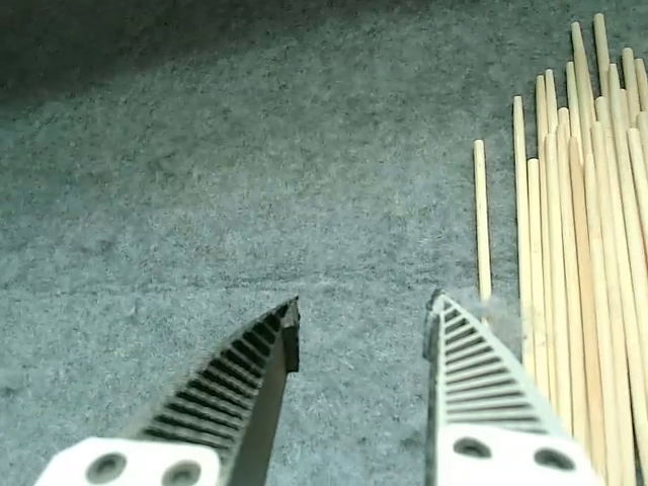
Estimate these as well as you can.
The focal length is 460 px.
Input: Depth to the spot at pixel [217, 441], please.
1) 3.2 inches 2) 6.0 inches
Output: 1
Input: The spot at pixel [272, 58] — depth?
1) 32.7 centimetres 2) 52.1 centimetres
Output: 1
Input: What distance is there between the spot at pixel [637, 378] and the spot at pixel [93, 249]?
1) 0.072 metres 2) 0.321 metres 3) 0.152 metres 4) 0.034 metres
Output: 2
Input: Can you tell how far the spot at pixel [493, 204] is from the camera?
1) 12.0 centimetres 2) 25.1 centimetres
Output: 2
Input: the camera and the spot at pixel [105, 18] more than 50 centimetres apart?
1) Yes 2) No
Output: 2
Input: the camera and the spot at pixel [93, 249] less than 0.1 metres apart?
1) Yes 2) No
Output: 2
